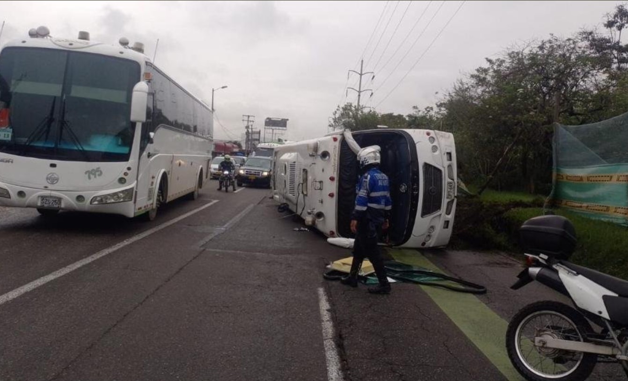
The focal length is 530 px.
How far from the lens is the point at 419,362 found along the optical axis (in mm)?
4688

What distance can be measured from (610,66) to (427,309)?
50.3 ft

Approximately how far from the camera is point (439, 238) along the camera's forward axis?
32.4 ft

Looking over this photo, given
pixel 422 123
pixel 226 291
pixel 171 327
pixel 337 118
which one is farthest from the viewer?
pixel 337 118

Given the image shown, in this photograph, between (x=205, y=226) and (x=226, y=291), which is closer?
(x=226, y=291)

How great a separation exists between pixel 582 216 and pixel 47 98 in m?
10.1

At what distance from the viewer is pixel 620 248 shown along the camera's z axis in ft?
26.5

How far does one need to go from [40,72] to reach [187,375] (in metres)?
7.54

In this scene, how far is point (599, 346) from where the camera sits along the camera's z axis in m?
4.04

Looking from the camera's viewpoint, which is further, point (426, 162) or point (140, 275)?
point (426, 162)

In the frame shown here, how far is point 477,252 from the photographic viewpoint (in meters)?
10.8

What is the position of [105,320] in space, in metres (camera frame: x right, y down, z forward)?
(-2.07, 1.29, 5.27)

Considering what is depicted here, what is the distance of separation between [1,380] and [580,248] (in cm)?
826

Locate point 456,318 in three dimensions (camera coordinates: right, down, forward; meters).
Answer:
(1.63, 1.48, 6.11)

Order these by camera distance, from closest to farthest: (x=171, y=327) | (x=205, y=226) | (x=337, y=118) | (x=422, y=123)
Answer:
(x=171, y=327), (x=205, y=226), (x=422, y=123), (x=337, y=118)

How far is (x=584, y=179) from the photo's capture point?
33.4 feet

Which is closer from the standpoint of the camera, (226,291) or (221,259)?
(226,291)

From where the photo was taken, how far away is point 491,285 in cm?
786

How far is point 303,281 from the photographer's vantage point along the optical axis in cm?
741

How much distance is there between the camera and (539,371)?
172 inches

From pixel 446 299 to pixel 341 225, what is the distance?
383 centimetres

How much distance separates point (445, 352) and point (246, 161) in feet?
80.0

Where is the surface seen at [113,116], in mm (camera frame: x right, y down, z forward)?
(-3697, -1363, 9797)
